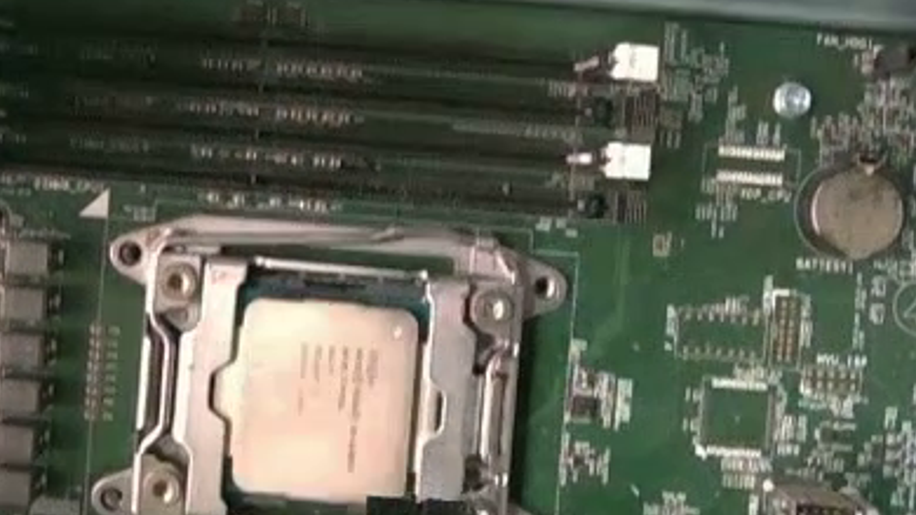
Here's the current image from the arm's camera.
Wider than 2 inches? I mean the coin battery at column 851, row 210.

No.

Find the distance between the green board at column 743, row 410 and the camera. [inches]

8.3 inches.

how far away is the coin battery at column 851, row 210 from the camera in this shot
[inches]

8.1 inches.

